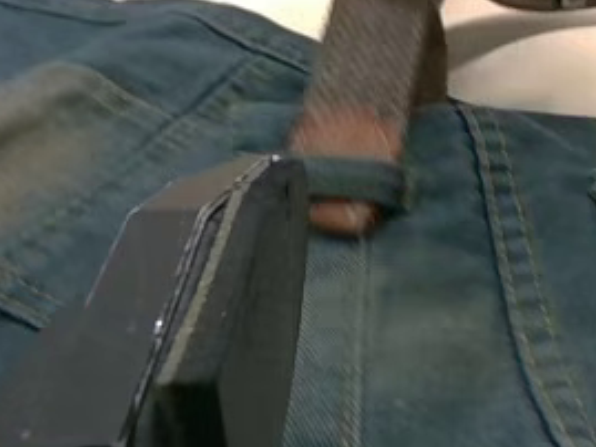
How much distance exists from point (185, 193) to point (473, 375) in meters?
0.136

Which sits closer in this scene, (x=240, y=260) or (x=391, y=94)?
(x=240, y=260)

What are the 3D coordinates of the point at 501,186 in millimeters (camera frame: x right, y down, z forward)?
(60, -11, 255)

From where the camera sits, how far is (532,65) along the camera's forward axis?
1.121ft

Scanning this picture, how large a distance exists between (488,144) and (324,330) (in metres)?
0.091

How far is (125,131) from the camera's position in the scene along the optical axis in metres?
0.275

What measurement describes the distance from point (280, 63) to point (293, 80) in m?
0.013

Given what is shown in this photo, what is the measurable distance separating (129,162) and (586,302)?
0.137 metres

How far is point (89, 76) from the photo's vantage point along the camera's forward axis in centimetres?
29.4

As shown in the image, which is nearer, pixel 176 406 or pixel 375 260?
pixel 176 406

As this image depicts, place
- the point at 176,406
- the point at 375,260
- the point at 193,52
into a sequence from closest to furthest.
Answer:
the point at 176,406 < the point at 375,260 < the point at 193,52

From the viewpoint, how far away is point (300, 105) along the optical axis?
289 millimetres

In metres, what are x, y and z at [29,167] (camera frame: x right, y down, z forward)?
(-0.075, -0.016, 0.261)

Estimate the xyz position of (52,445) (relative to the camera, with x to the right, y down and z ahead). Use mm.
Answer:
(-15, 14, 57)

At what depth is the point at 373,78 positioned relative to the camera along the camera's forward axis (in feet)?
0.879

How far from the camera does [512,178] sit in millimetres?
259

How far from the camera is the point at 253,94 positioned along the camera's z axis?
0.293 meters

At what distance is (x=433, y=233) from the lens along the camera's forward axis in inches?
9.49

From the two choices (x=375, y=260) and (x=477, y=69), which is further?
(x=477, y=69)

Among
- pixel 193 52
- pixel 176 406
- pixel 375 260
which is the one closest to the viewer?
pixel 176 406

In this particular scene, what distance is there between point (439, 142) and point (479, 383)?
0.316ft

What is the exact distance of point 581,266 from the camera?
0.759ft

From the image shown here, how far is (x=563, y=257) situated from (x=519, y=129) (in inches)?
2.30
